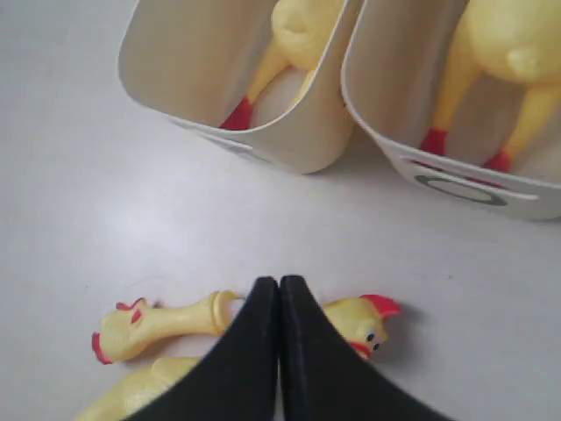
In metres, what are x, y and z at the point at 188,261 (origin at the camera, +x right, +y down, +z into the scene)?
(-0.095, 0.071, 0.445)

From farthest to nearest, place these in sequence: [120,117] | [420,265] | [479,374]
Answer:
[120,117]
[420,265]
[479,374]

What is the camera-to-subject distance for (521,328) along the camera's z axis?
323 mm

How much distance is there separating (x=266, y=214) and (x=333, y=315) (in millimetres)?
127

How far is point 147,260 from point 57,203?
6.36 inches

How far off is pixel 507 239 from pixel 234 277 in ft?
0.790

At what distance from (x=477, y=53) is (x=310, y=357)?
0.274 meters

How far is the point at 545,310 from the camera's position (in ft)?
1.050

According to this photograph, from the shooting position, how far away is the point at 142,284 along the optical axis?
1.508ft

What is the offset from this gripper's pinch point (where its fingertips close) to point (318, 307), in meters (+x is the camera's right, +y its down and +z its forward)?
(0.009, -0.006, -0.023)

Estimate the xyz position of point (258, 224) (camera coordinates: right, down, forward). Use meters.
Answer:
(-0.022, 0.032, 0.426)

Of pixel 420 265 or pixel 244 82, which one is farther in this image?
pixel 244 82

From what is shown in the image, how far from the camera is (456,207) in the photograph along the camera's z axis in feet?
1.187

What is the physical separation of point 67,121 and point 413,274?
0.465 meters

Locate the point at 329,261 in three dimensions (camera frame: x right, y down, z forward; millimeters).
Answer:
(45, 63, 390)

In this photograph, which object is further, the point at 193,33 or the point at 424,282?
the point at 193,33

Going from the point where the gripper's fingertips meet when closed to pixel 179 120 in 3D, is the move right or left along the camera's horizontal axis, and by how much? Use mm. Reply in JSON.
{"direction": "left", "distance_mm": 72}

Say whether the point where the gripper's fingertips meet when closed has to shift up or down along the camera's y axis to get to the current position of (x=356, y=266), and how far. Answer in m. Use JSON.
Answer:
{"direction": "down", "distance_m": 0.033}

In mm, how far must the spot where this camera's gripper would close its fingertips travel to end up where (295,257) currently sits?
284

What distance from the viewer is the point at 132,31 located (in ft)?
1.175

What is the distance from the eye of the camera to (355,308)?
1.107 ft

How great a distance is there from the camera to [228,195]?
447 millimetres

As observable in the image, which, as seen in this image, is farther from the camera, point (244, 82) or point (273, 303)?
point (244, 82)

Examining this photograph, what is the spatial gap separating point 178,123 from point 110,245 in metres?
0.231

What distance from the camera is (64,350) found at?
1.569 ft

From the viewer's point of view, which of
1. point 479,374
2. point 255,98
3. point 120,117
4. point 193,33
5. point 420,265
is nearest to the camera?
point 479,374

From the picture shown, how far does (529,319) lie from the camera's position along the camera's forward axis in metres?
0.322
